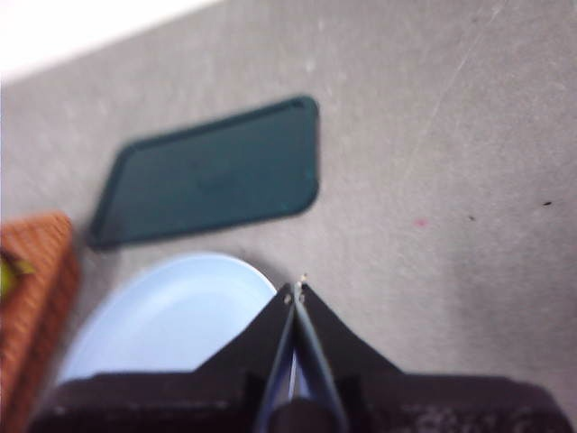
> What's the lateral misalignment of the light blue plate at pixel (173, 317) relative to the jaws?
Left 10.8 cm
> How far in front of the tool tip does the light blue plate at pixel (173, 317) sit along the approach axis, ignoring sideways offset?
About 19.9 cm
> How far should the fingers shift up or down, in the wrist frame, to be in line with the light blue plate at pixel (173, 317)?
Down 14.3 cm
